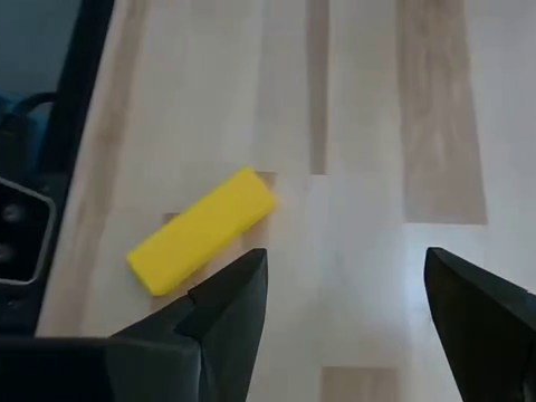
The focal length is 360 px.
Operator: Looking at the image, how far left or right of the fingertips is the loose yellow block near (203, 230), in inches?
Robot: Looks like 2.5 inches left.
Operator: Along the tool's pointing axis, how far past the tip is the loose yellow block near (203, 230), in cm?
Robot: Roughly 6.6 centimetres.
